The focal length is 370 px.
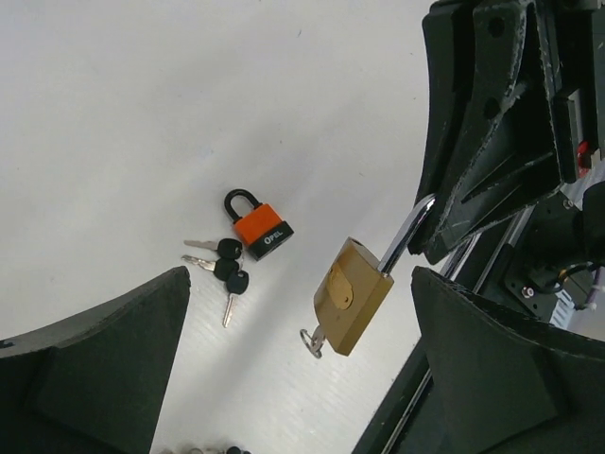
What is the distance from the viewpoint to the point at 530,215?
0.508 m

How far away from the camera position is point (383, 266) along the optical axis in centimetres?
19.9

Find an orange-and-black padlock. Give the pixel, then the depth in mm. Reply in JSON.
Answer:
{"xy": [260, 225], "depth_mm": 358}

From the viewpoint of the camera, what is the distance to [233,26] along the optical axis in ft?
1.426

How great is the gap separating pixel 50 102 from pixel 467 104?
35.9 cm

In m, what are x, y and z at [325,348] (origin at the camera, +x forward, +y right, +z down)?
(0.368, 0.021, 0.115)

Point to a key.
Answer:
(312, 342)

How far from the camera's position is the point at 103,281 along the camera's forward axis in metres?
0.317

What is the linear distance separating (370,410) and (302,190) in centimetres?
23.6

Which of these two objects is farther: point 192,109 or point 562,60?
point 192,109

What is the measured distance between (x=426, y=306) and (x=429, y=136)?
105mm

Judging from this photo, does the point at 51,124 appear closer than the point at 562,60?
No

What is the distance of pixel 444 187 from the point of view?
0.615ft

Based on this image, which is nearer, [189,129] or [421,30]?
[189,129]

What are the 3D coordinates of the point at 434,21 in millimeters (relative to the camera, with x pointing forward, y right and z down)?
(177, 63, -102)

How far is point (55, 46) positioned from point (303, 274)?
330 millimetres

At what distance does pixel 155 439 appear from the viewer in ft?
0.981

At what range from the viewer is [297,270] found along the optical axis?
0.380 meters

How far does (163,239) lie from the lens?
1.126ft
